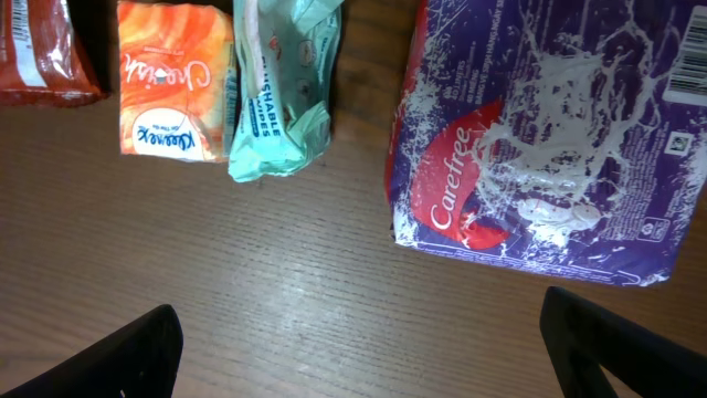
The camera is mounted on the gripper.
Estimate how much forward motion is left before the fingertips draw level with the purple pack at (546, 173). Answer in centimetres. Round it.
About 5 centimetres.
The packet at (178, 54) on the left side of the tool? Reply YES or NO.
YES
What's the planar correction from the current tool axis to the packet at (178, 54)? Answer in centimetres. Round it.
Shift 8 centimetres left and 6 centimetres up.
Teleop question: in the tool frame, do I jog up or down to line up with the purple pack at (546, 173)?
It's up.
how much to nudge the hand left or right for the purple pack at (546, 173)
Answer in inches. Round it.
Roughly 3 inches right.
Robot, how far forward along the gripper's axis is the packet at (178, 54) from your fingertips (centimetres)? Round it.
About 11 centimetres along the axis.
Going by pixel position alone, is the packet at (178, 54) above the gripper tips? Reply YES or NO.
YES.
